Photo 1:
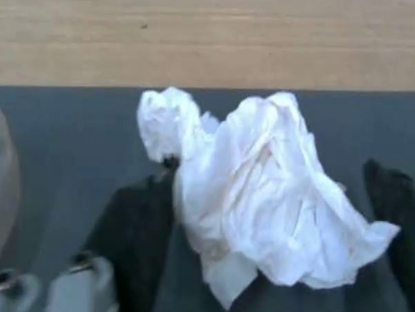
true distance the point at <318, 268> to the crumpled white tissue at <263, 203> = 2.6 centimetres
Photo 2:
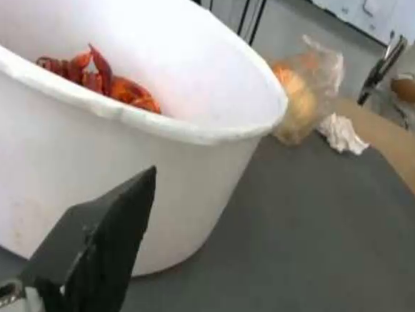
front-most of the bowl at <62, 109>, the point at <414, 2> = the bowl at <62, 109>
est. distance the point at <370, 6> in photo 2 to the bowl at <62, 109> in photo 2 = 325.8 centimetres
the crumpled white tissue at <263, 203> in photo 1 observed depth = 11.7 centimetres
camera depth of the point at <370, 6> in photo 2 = 289.3 centimetres
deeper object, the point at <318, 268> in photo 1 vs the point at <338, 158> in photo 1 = the point at <338, 158> in photo 1
